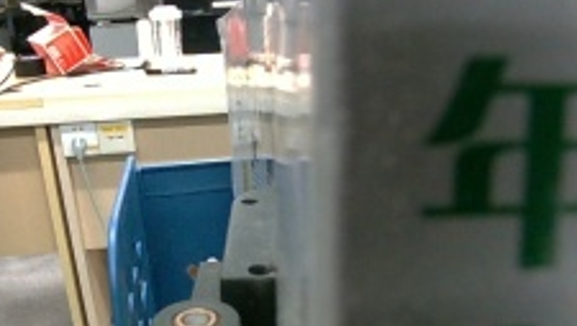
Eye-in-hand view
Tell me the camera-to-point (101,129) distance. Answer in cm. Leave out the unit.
135

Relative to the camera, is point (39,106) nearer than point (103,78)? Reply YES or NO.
YES

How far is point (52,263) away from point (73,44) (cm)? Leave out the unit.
92

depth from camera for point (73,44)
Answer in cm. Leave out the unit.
158

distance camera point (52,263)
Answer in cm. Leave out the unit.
208

